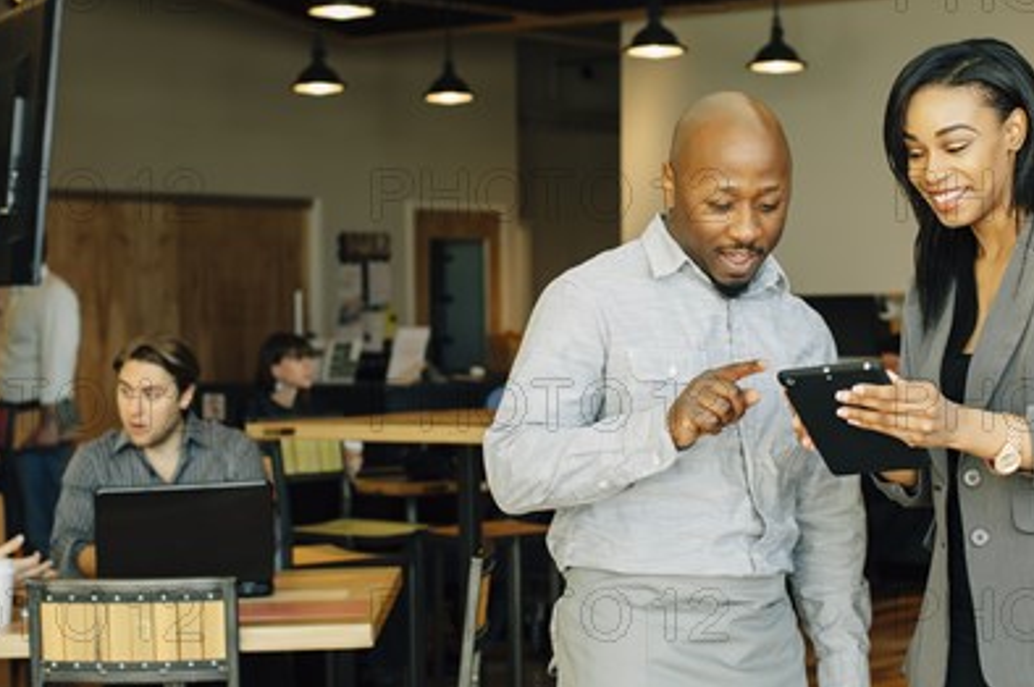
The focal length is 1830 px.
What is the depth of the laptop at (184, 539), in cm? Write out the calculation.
Endpoints: (91, 543), (277, 537)
Real span ≈ 39.2 cm
Apparent span = sqrt((277 - 91)^2 + (543 - 537)^2) = 186 px
Distance from the camera = focal length * real span / apparent span = 1830 * 39.2 / 186 = 385.7 cm
